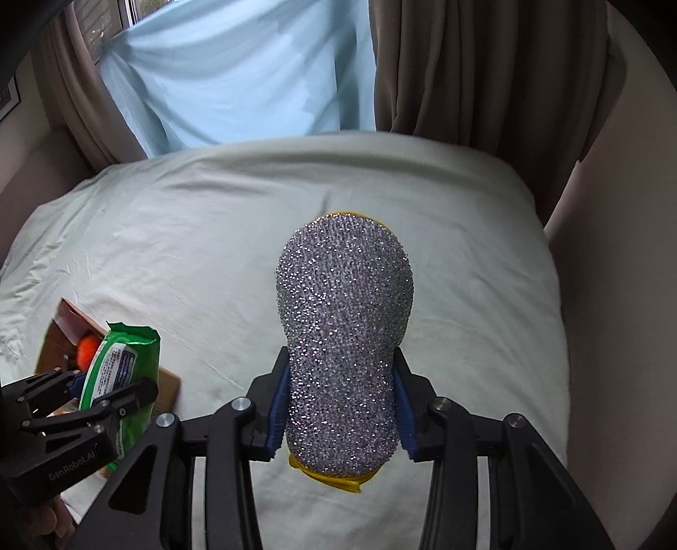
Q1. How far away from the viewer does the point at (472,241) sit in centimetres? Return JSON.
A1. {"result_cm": 34.8}

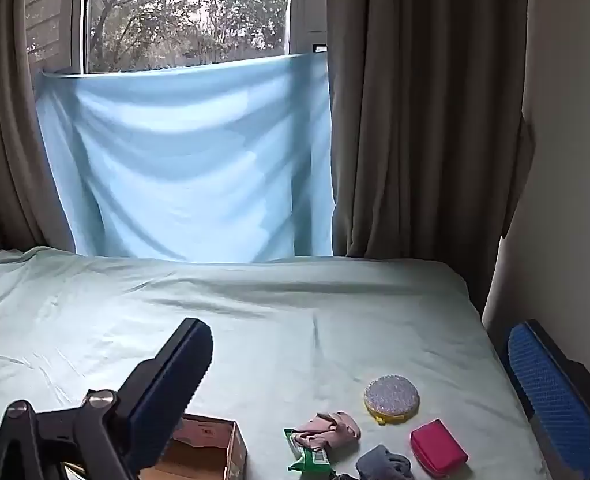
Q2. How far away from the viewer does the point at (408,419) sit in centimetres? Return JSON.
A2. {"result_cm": 54.4}

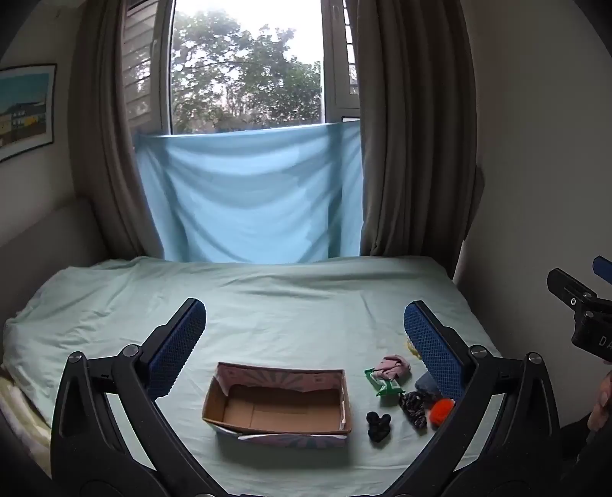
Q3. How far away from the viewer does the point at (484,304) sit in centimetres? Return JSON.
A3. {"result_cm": 83.3}

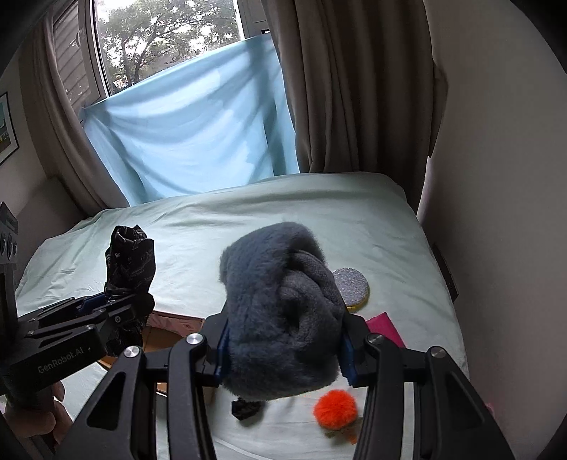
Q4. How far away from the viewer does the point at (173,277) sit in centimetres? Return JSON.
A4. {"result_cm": 54.3}

